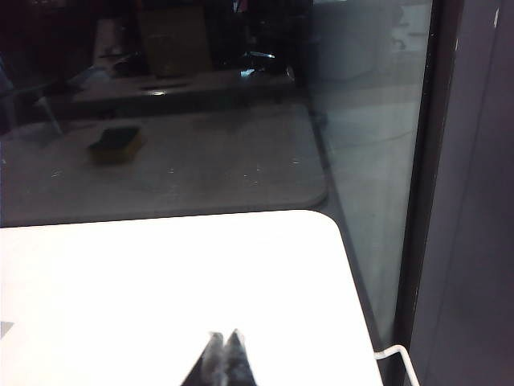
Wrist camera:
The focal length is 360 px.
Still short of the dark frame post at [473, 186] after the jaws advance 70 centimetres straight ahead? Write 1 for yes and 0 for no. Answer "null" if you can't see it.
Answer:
0
